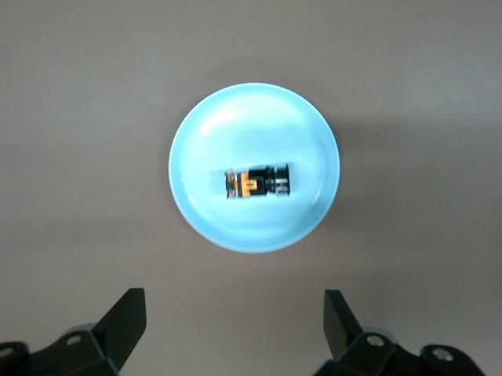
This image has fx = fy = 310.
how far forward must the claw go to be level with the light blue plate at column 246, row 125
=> Estimated 18.1 cm.
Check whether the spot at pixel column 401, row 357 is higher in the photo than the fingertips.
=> No.
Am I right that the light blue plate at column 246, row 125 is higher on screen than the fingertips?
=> Yes.
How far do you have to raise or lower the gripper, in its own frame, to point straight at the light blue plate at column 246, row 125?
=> Move the gripper 11.9 cm up.
